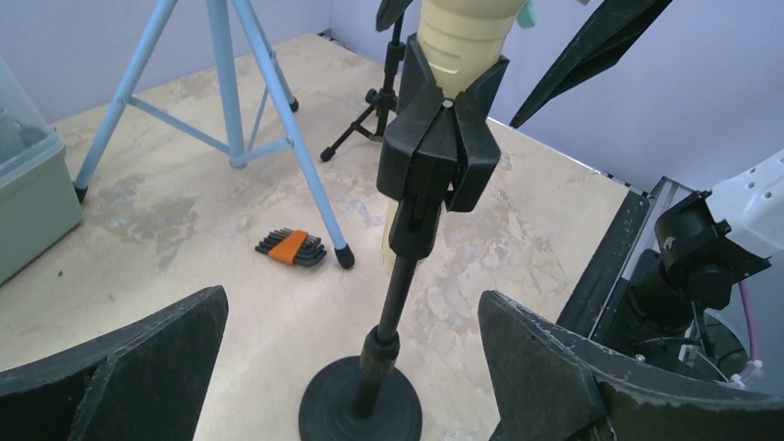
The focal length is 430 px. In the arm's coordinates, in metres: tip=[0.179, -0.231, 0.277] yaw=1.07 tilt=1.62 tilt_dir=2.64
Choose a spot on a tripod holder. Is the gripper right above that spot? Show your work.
Tripod holder: pixel (360, 414)
Where the gripper would land: below the picture
Gap right in the picture ≈ 0.021 m
Gap up in the picture ≈ 0.055 m
Picture right, in the arm's axes = (cos(yaw), sin(yaw)) = (cos(1.07), sin(1.07)) = (0.480, 0.877)
Picture up, in the arm's axes = (-sin(yaw), cos(yaw)) = (-0.877, 0.480)
Move = gap right · picture right + gap up · picture up = 0.021 · (0.480, 0.877) + 0.055 · (-0.877, 0.480) = (-0.038, 0.045) m
Goal = tip + move = (0.179, -0.231) + (-0.038, 0.045) = (0.141, -0.186) m
Distance to move = √((-0.038)² + 0.045²) = 0.059 m
Lined up (within 0.02 m)? 0.059 ≥ 0.02, so no
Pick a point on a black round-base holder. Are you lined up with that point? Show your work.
Black round-base holder: pixel (377, 437)
Where the gripper would land: below the picture
Gap right in the picture ≈ 0.037 m
Gap up in the picture ≈ 0.040 m
Picture right, in the arm's axes = (cos(yaw), sin(yaw)) = (cos(1.07), sin(1.07)) = (0.480, 0.877)
Picture up, in the arm's axes = (-sin(yaw), cos(yaw)) = (-0.877, 0.480)
Move = gap right · picture right + gap up · picture up = 0.037 · (0.480, 0.877) + 0.040 · (-0.877, 0.480) = (-0.017, 0.052) m
Goal = tip + move = (0.179, -0.231) + (-0.017, 0.052) = (0.162, -0.179) m
Distance to move = √((-0.017)² + 0.052²) = 0.055 m
Lined up (within 0.02 m)? 0.055 ≥ 0.02, so no
